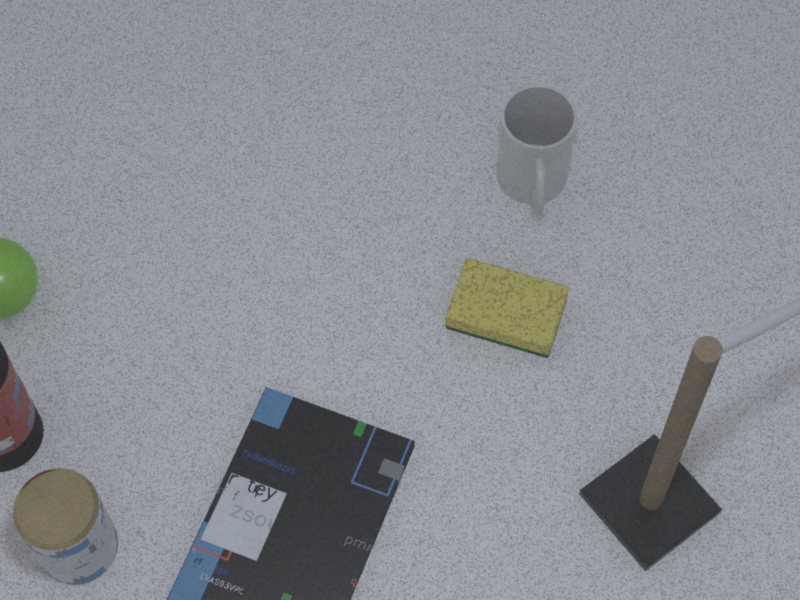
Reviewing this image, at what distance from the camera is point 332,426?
1549 millimetres

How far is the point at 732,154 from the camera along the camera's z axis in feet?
5.547

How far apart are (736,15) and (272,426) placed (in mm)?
676

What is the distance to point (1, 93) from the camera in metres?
1.732

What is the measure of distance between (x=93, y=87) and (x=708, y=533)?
778mm

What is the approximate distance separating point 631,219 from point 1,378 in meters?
0.641

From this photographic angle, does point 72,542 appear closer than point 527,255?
Yes

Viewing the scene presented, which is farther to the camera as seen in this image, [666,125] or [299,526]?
[666,125]

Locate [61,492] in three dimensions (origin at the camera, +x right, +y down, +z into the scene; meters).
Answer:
(-0.291, 0.165, 1.418)

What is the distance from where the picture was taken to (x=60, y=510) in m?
1.411

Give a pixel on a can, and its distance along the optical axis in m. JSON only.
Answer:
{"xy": [66, 526], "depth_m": 1.404}

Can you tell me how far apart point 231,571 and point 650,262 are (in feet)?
1.678

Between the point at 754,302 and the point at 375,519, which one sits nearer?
the point at 375,519

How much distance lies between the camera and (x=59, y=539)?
139.9cm

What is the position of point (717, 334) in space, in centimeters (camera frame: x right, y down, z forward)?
(30.8, 3.3, 160.1)

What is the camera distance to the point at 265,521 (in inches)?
59.38

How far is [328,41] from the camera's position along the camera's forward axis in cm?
175.7

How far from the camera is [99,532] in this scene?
4.693ft
